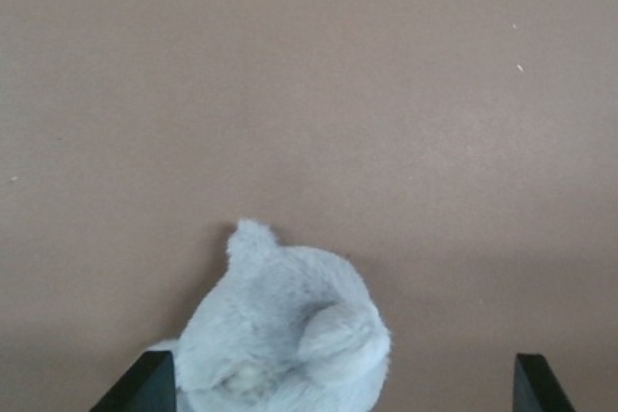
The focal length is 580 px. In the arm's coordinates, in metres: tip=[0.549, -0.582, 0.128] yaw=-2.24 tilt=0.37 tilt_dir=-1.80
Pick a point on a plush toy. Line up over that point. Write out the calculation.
Plush toy: at (281, 354)
Going straight down, the gripper lands at: (299, 339)
Error right in the picture ~ -0.007 m
Error up in the picture ~ -0.006 m
Picture right, in the arm's axes = (cos(yaw), sin(yaw)) = (cos(-2.24), sin(-2.24)) = (-0.620, -0.784)
Picture up, in the arm's axes = (-sin(yaw), cos(yaw)) = (0.784, -0.620)
Move = error right * picture right + error up * picture up = -0.007 * (-0.620, -0.784) + (-0.006) * (0.784, -0.620) = (0.000, 0.009) m
Target = tip + move = (0.549, -0.582) + (0.000, 0.009) = (0.549, -0.573) m
Distance to move = sqrt(0.000**2 + 0.009**2) = 0.009 m
Already lined up (within 0.02 m)? 0.009 < 0.02, so yes
